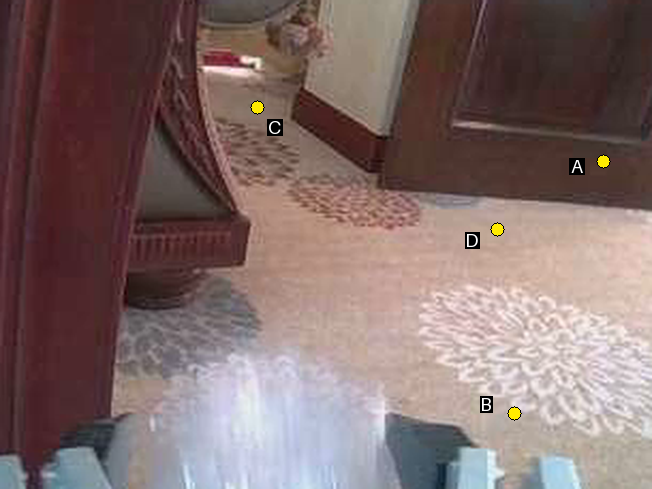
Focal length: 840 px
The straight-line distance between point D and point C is 0.8 meters.
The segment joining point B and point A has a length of 1.1 meters.
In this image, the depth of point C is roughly 2.3 meters.
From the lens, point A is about 2.1 meters away.
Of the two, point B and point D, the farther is point D.
